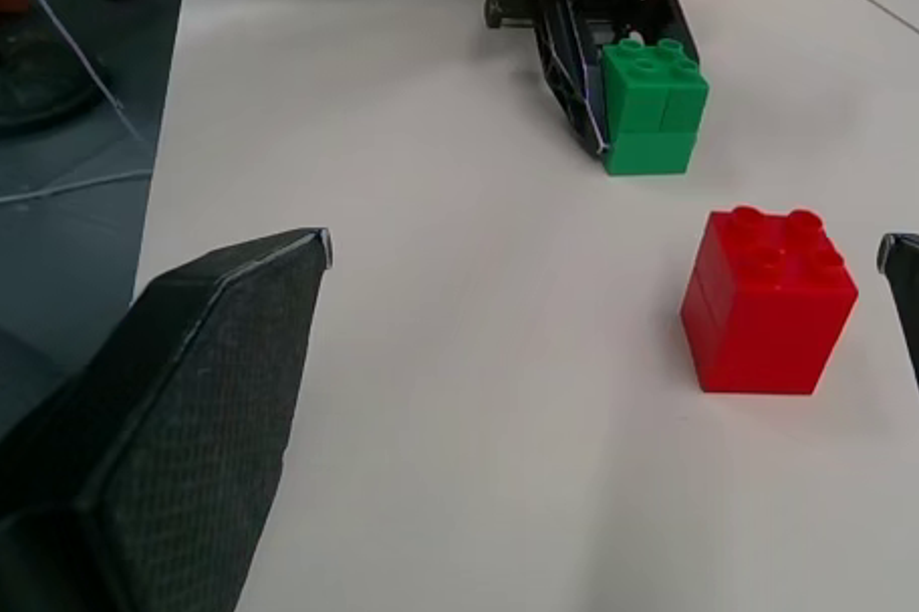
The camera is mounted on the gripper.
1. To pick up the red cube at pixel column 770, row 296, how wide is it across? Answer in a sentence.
I'd say 46 millimetres.
